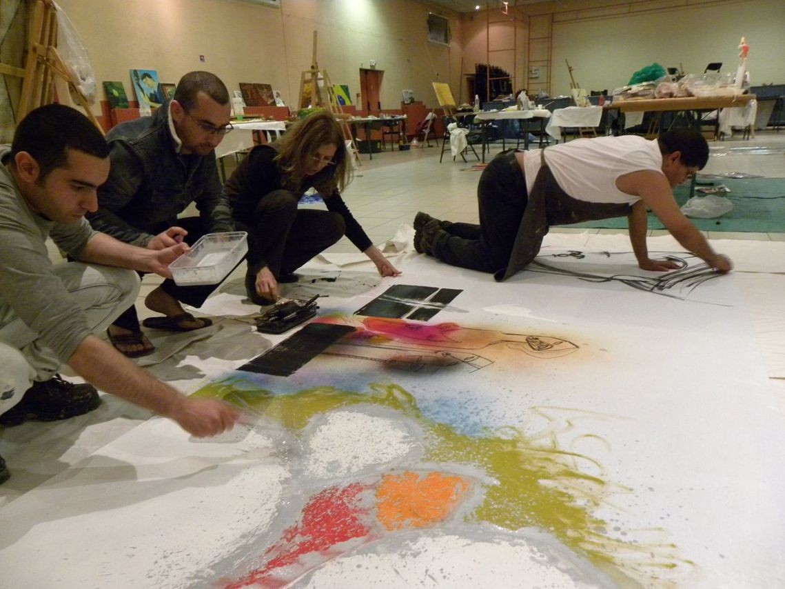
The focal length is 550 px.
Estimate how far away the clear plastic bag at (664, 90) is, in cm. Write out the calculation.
Endpoints: (654, 89), (678, 89)
Actual size ≈ 17.8 cm
Size in pixels = 678 - 654 = 24 px
Distance from the camera = focal length · actual size / size in pixels = 550 · 17.8 / 24 = 407.9 cm
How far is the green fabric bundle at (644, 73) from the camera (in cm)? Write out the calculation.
Endpoints: (627, 84), (665, 69)
Actual size ≈ 38.7 cm
Size in pixels = √((665 - 627)² + (84 - 69)²) = 41 px
Distance from the camera = focal length · actual size / size in pixels = 550 · 38.7 / 41 = 519.1 cm
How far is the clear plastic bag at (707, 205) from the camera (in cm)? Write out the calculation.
Endpoints: (681, 207), (733, 206)
Actual size ≈ 32.7 cm
Size in pixels = √((733 - 681)² + (207 - 206)²) = 52 px
Distance from the camera = focal length · actual size / size in pixels = 550 · 32.7 / 52 = 345.9 cm
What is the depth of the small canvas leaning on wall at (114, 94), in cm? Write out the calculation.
Endpoints: (115, 81), (115, 108)
Actual size ≈ 31.8 cm
Size in pixels = 108 - 81 = 27 px
Distance from the camera = focal length · actual size / size in pixels = 550 · 31.8 / 27 = 647.8 cm
